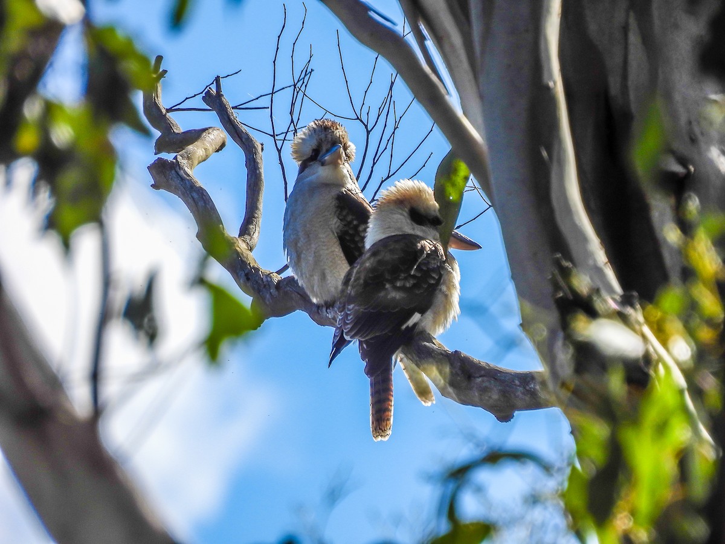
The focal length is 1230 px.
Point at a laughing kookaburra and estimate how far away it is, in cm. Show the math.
Position in the image: (397, 291)
Edge pixels: (373, 436), (419, 182)
Size in the image = sqrt((419 - 373)**2 + (436 - 182)**2) = 258 px
Actual size ~ 42.4 cm
Distance = focal length * actual size / size in the image = 1230 * 42.4 / 258 = 202.1 cm
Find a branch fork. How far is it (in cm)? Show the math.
Position in the image: (289, 289)
Edge pixels: (144, 109), (509, 417)
Size in the image = sqrt((509 - 144)**2 + (417 - 109)**2) = 478 px
Actual size ~ 80.3 cm
Distance = focal length * actual size / size in the image = 1230 * 80.3 / 478 = 206.6 cm
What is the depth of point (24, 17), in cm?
97.4
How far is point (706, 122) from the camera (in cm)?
124.7
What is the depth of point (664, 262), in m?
1.226
